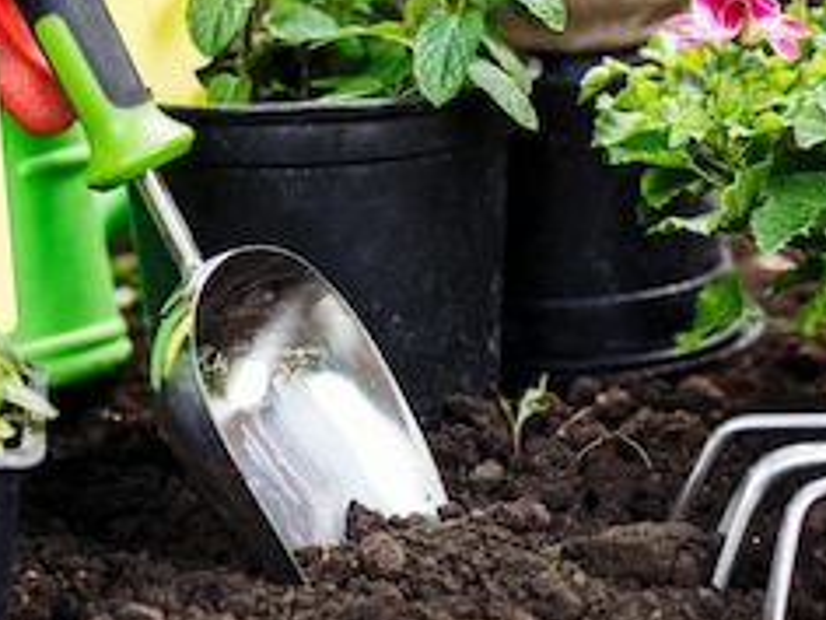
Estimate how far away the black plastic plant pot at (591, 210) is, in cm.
257.2
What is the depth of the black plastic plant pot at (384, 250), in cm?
236.3
